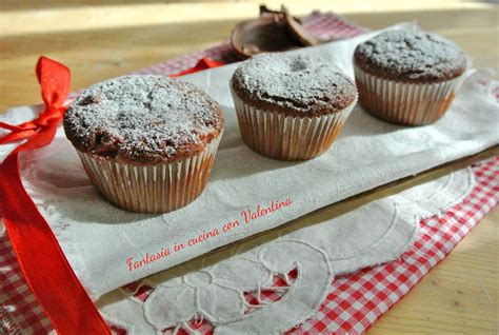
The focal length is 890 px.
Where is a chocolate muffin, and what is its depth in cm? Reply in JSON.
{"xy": [145, 139], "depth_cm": 39.2}
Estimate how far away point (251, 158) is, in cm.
45.4
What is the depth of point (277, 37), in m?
0.577
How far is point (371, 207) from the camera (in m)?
0.435
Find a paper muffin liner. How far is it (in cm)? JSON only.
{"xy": [152, 180], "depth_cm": 39.8}
